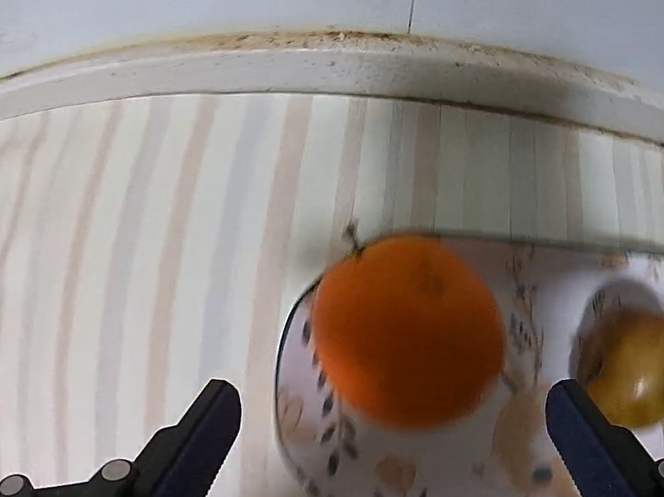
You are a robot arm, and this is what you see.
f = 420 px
### To grab the large orange at column 409, row 328 from the side while staying clear of the apple at column 640, row 369, approach from its left or right side, camera's view? Answer in JSON.
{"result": "left"}

### In normalised coordinates running from -1 at the right edge to +1 at the left edge, is the apple at column 640, row 369's horizontal coordinate negative or positive? Answer in JSON.
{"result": "negative"}

